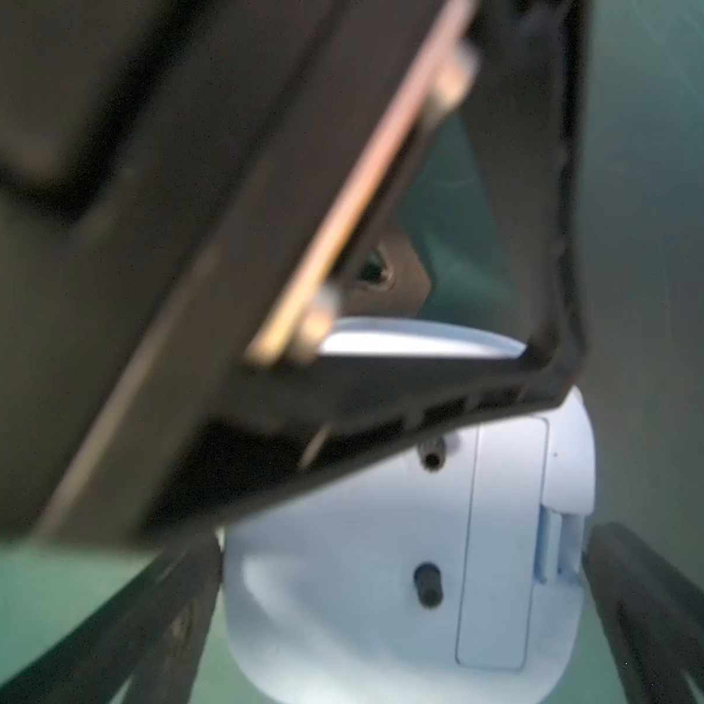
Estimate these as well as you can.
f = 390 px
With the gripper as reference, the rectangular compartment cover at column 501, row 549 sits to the right.
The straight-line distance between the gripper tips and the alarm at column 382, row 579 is 10 millimeters.
